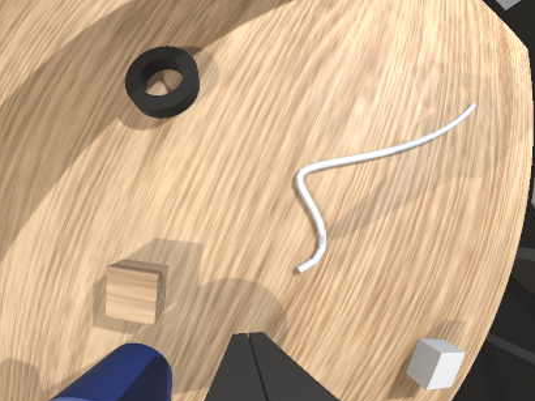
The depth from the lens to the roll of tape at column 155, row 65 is 7.3 inches.
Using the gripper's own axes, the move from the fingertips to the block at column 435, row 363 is 6.7 inches to the right, 2.7 inches down and 2.0 inches forward.
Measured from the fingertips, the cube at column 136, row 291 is 3.2 inches away.
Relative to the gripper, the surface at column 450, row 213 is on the right.
